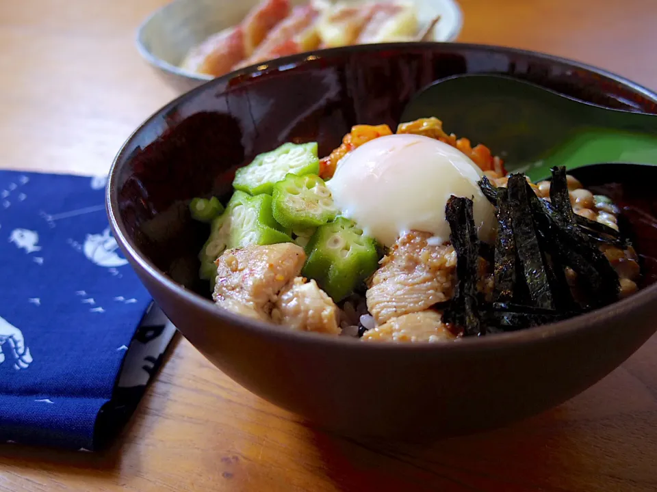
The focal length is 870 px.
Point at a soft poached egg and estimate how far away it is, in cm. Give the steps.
Position in the image: (408, 188)
Opposite edges: (329, 180), (485, 197)
Apparent size = √((485 - 329)² + (197 - 180)²) = 157 px
True size ≈ 4.7 cm
Distance from the camera = focal length · true size / apparent size = 870 · 4.7 / 157 = 26.0 cm
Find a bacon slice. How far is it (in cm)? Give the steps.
Position in the image: (288, 37)
Opposite edges: (235, 67), (319, 15)
Apparent size = √((319 - 235)² + (67 - 15)²) = 99 px
True size ≈ 4.8 cm
Distance from the camera = focal length · true size / apparent size = 870 · 4.8 / 99 = 42.2 cm
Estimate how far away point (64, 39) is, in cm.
51.9
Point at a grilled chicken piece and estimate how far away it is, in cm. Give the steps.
Position in the image: (411, 329)
Opposite edges: (363, 335), (446, 326)
Apparent size = √((446 - 363)² + (335 - 326)²) = 83 px
True size ≈ 2.1 cm
Distance from the camera = focal length · true size / apparent size = 870 · 2.1 / 83 = 22.0 cm
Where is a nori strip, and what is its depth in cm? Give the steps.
Position in the image: (465, 266)
Opposite edges: (460, 198), (467, 335)
Apparent size = √((467 - 460)² + (335 - 198)²) = 137 px
True size ≈ 3.6 cm
Distance from the camera = focal length · true size / apparent size = 870 · 3.6 / 137 = 22.9 cm
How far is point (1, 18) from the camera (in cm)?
55.8
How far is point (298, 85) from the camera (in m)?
0.293
